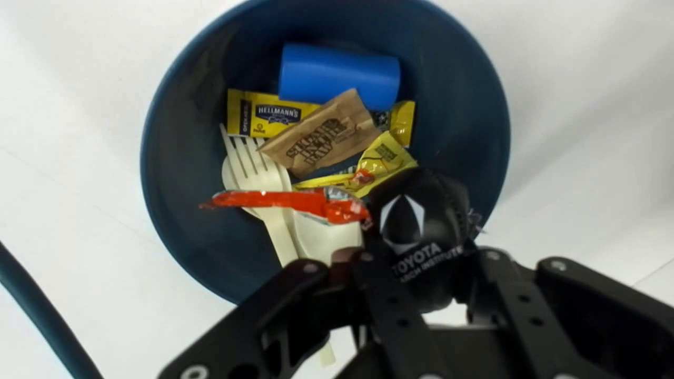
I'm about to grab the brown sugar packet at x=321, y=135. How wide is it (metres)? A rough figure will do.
0.03 metres
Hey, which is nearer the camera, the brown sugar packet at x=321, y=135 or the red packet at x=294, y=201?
the red packet
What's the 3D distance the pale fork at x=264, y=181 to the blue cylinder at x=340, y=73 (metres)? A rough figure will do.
0.07 metres
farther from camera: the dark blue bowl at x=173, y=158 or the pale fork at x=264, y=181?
the pale fork
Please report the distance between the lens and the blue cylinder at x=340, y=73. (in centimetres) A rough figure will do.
19 centimetres
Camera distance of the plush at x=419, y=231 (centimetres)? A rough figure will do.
14 centimetres
